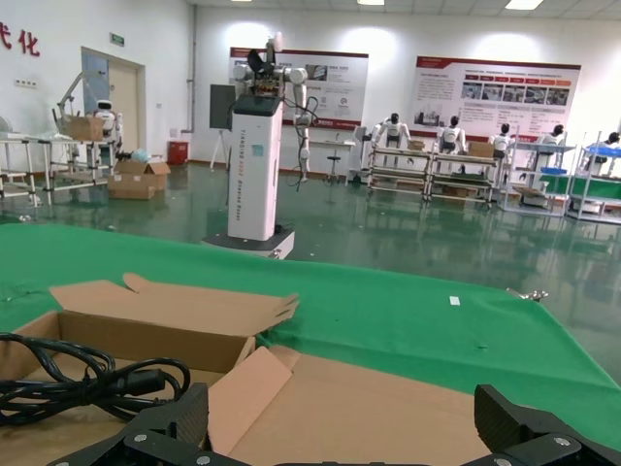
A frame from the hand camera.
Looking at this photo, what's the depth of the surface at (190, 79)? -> 6.94 meters
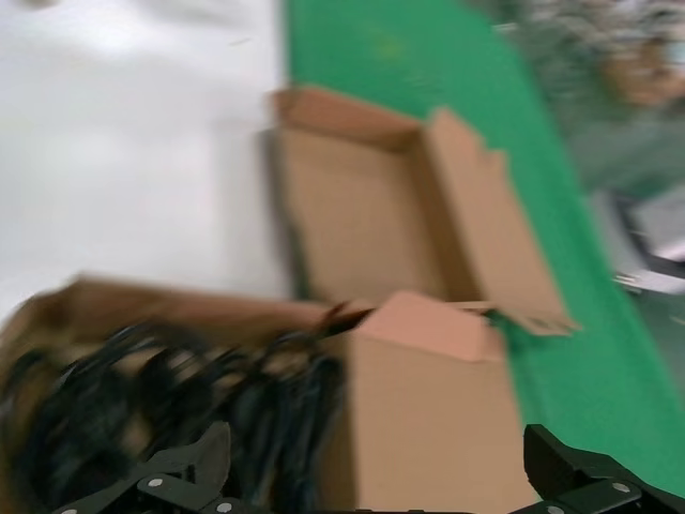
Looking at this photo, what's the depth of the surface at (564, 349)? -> 0.55 meters
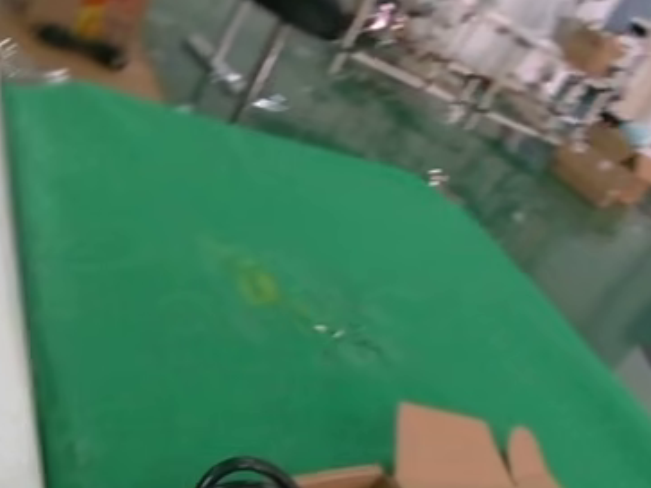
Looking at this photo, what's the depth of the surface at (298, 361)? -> 0.52 meters
